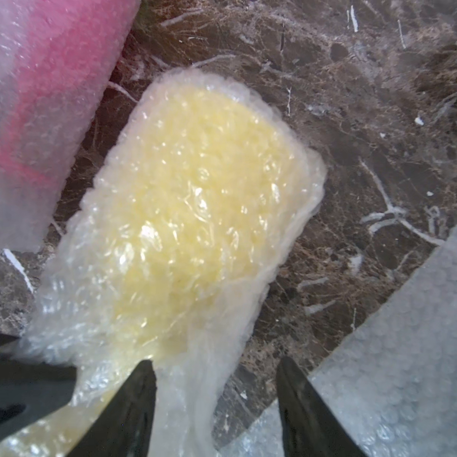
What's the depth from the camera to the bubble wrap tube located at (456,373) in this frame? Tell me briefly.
Approximately 0.167 m.
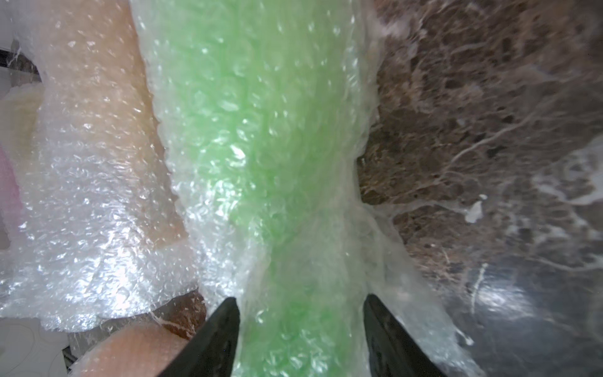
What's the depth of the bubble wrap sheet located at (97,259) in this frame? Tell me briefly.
Approximately 0.150 m.
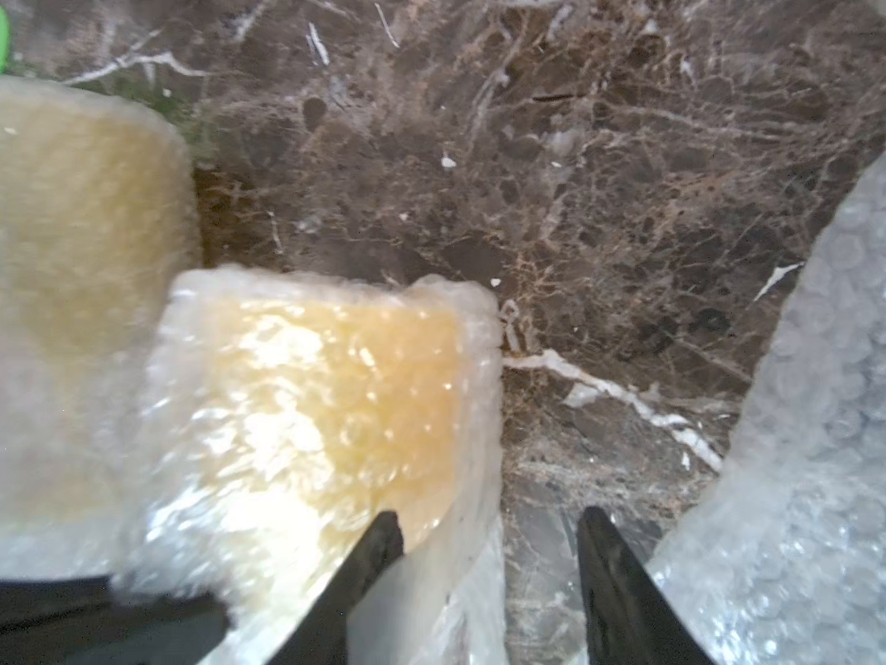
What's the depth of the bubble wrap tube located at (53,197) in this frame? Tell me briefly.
Approximately 0.172 m.
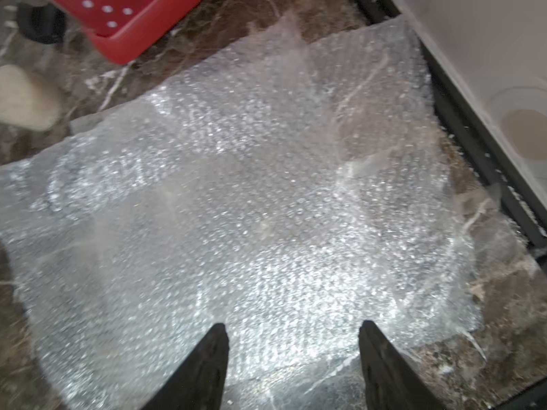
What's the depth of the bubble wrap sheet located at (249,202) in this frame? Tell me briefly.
Approximately 0.250 m.
